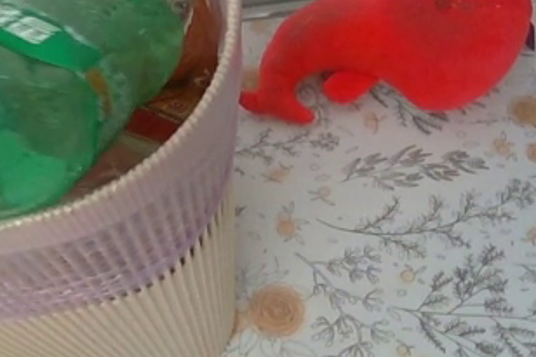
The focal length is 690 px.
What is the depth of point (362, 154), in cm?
53.9
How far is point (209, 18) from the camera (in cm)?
29.6
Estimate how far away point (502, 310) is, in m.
0.467
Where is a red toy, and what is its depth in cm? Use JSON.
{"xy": [427, 25], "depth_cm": 48.9}
